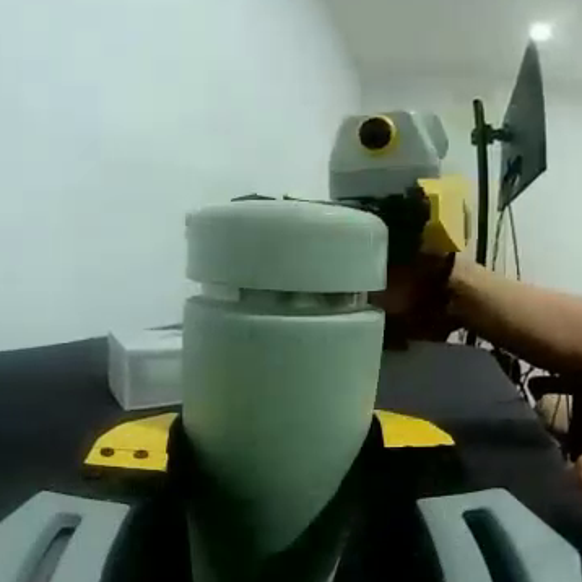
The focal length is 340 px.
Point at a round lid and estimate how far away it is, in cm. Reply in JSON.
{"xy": [251, 244], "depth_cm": 7.6}
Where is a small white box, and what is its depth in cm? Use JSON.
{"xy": [143, 355], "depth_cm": 30.3}
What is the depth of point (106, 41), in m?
0.496
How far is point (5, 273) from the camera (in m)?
0.399
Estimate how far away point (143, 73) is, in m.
0.597
